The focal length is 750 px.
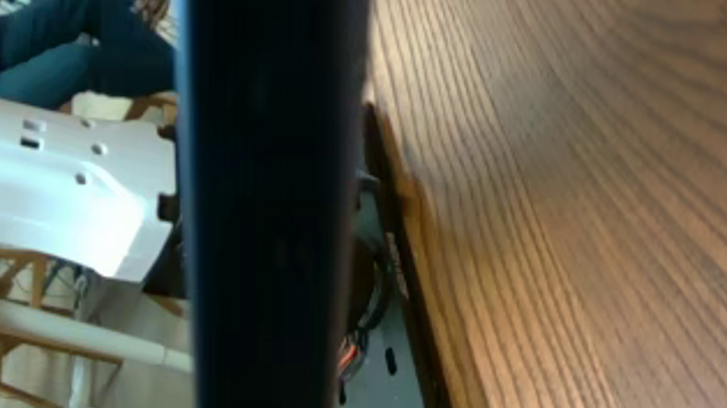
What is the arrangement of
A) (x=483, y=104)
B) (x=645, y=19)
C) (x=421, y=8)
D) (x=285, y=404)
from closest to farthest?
(x=285, y=404)
(x=645, y=19)
(x=483, y=104)
(x=421, y=8)

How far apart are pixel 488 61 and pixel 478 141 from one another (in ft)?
0.18

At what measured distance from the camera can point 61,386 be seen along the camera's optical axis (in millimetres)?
3075

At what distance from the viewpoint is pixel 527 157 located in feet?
1.39

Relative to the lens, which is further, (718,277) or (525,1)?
(525,1)

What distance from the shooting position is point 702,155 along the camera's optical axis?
0.35m

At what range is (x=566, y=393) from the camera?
358mm

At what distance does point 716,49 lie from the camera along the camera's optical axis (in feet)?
1.19

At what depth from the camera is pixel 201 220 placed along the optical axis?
1.87 inches

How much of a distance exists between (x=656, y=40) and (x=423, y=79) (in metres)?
0.16

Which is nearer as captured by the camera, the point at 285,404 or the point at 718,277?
the point at 285,404

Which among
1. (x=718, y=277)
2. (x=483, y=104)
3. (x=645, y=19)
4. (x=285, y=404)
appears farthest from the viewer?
(x=483, y=104)

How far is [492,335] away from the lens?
1.310ft

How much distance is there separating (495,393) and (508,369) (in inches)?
0.55

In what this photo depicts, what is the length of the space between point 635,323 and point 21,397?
129.84 inches

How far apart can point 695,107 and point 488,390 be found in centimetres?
16.6

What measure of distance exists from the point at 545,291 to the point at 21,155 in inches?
10.07

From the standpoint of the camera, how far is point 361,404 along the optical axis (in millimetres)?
421

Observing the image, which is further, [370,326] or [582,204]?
[370,326]

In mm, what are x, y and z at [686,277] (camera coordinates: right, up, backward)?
(135, -31, -336)

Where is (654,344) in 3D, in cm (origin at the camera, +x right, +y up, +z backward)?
(12.1, -5.9, -33.6)

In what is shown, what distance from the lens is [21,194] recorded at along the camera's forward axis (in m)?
0.30

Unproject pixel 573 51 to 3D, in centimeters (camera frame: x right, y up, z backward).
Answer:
(11.3, 8.3, -42.4)
